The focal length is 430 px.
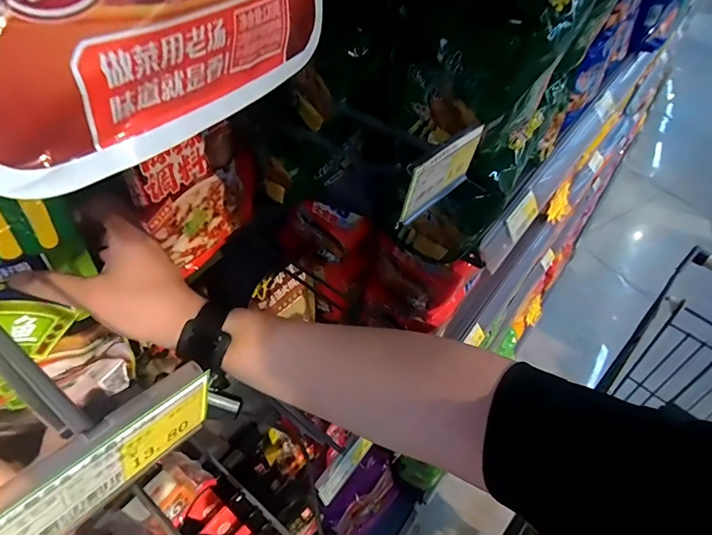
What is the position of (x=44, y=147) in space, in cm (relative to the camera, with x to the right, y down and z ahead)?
(-9.4, -3.6, 13.0)

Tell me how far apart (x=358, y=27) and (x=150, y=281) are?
0.935 feet

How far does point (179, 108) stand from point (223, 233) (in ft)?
1.425

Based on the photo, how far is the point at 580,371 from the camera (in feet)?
6.143

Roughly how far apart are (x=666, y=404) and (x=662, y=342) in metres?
0.141

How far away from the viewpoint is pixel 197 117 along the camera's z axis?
176 millimetres

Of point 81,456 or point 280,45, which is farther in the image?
point 280,45

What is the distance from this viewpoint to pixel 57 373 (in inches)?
15.14

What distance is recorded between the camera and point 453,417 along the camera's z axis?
28.6cm

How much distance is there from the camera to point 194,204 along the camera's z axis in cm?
51.9

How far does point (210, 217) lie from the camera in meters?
0.548

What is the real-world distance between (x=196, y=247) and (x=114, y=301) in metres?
0.233

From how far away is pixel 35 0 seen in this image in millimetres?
118

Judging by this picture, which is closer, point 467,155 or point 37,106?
point 37,106

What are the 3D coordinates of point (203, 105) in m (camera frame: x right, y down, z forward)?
(-0.062, -0.066, 0.176)

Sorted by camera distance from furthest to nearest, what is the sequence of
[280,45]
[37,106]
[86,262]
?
[86,262] > [280,45] > [37,106]

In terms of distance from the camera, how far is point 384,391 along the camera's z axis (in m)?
0.299

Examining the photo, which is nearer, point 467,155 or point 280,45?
point 280,45

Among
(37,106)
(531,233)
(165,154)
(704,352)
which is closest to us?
(37,106)

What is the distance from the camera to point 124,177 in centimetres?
42.9

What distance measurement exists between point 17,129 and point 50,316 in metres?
0.296

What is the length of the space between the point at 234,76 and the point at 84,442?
5.91 inches

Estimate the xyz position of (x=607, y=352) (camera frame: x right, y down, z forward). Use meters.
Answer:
(1.046, 0.352, 1.795)
